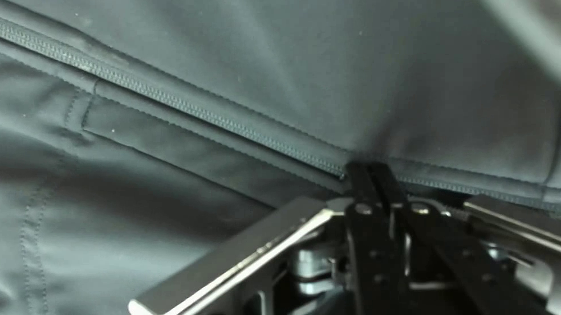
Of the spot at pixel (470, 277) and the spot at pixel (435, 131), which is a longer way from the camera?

spot at pixel (435, 131)

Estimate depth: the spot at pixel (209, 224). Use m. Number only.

0.185

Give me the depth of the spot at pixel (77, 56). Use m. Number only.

0.183

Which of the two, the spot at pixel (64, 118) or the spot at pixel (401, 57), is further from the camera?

spot at pixel (64, 118)

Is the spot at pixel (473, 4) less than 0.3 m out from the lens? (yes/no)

Yes.

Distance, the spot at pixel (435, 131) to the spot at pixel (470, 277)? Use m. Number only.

0.087

